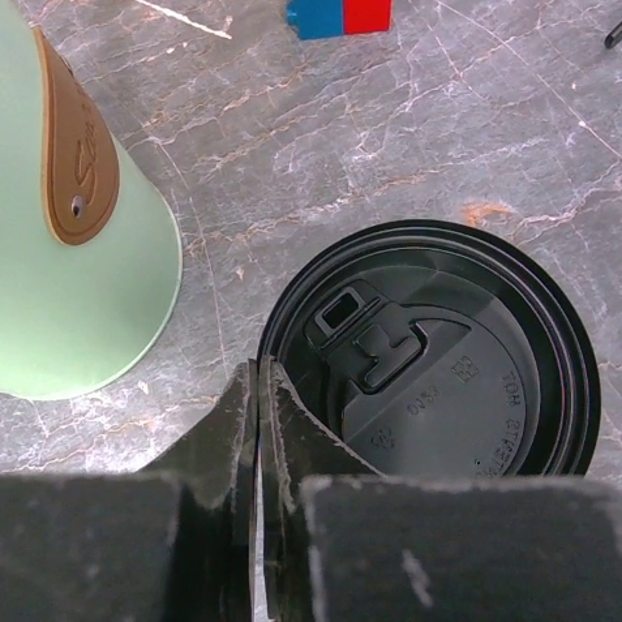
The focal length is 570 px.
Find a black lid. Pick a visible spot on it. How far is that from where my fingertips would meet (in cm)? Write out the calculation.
Where the fingertips would meet: at (259, 374), depth ≈ 15.0 cm
Black lid: at (428, 340), depth ≈ 16.8 cm
Ahead = object depth - fingertip depth = 16.8 - 15.0 = 1.8 cm
Right of the fingertips ≈ 5.0 cm
Down from the fingertips ≈ -0.8 cm
Straight-line distance = √(ahead² + right² + down²) = √(1.8² + 5.0² + (-0.8)²) = 5.4 cm
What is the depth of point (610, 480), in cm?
18.4
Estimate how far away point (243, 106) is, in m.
0.240
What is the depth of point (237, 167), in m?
0.233
